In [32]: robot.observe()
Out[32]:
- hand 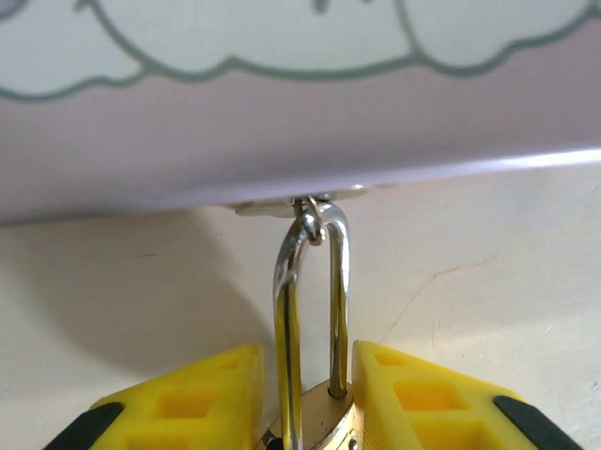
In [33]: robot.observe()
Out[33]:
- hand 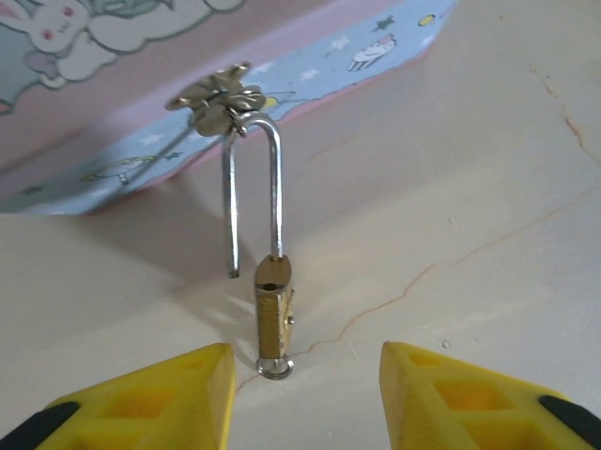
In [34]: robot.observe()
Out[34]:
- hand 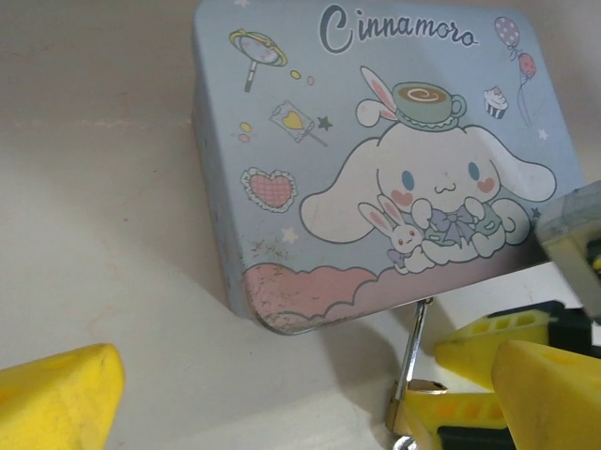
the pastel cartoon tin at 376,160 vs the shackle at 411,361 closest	the pastel cartoon tin
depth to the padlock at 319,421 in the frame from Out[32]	0.096 meters
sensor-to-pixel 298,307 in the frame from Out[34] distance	0.123 meters
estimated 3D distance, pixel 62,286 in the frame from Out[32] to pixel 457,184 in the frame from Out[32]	0.116 meters
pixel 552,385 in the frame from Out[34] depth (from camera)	0.073 meters
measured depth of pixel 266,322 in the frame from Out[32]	0.106 meters
